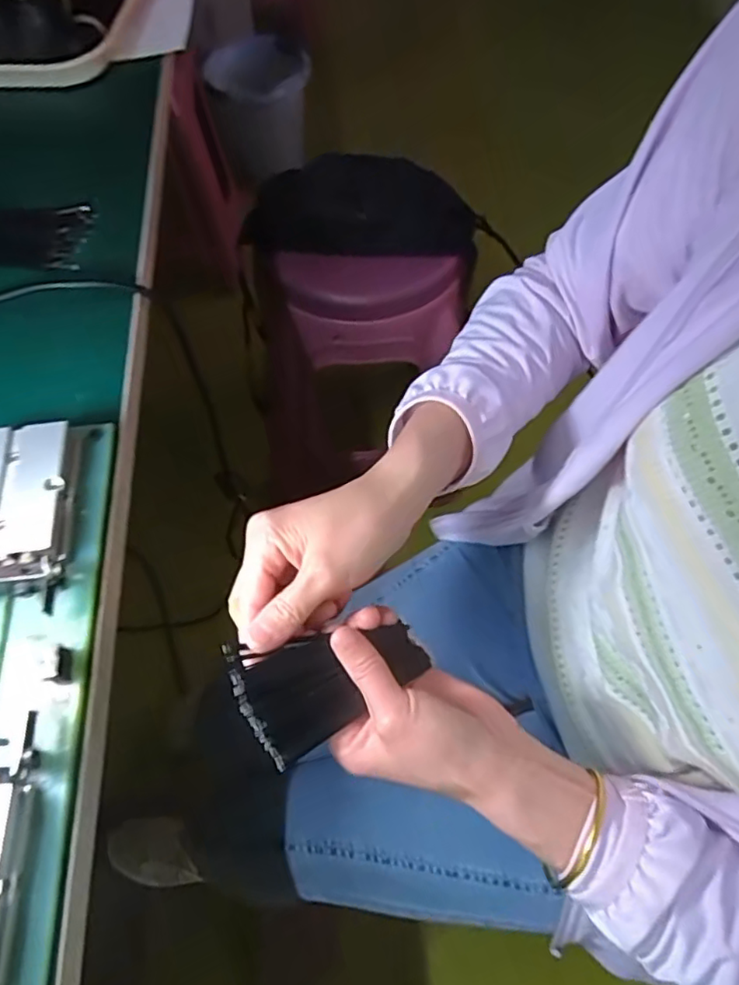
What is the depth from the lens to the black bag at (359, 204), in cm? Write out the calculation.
Edges: (253, 204), (477, 217)
Physical span across the line of sight ≈ 29.5 cm
Span in the image = √((477 - 253)² + (217 - 204)²) = 224 px
Focal length ≈ 600 px
Distance = focal length × physical span / span in the image = 600 × 29.5 / 224 = 79.0 cm
